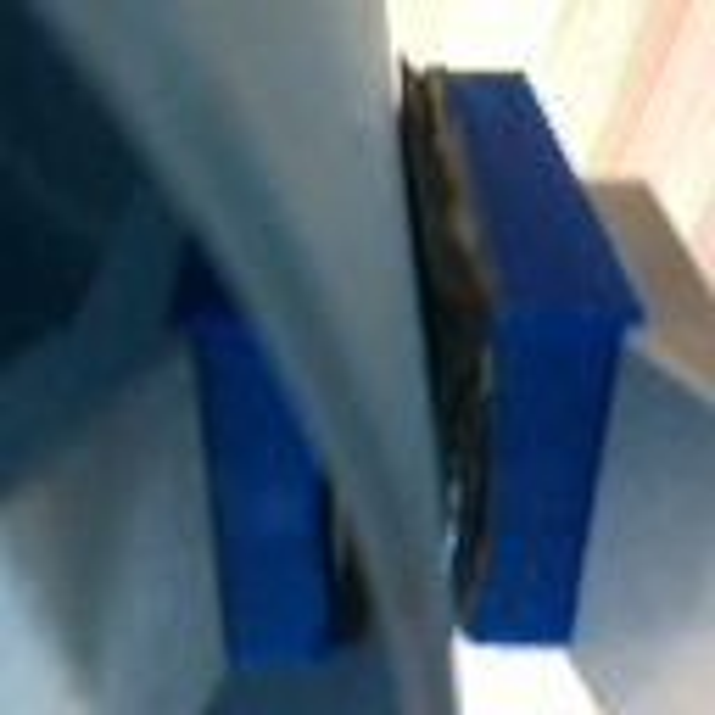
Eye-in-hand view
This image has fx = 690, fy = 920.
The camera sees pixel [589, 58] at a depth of 16.4 inches.
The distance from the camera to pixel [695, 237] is 18.2 inches.
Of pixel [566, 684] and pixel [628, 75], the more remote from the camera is pixel [566, 684].
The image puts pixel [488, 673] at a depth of 21.7 inches.
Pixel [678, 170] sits 17.5 inches from the camera.
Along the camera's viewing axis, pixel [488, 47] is 16.0 inches out.
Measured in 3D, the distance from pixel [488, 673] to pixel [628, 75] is 13.6 inches.
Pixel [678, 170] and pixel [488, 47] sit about 5.6 inches from each other.
